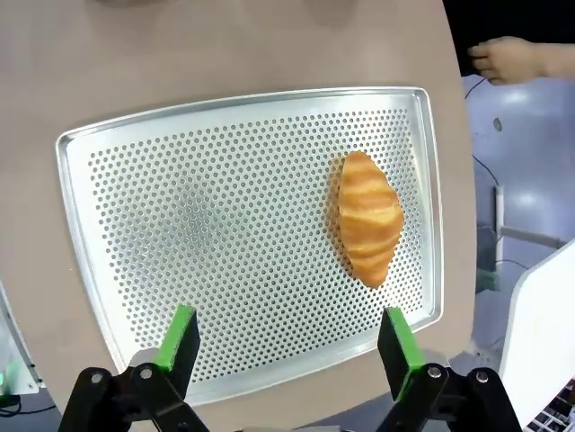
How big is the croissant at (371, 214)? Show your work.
True size ≈ 13.8 cm
Edge pixels: (368, 156), (375, 287)
Apparent size = √((375 − 368)² + (287 − 156)²) = 131 px
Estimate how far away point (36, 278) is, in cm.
25.6
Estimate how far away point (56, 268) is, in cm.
26.3
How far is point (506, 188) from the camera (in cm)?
166.6
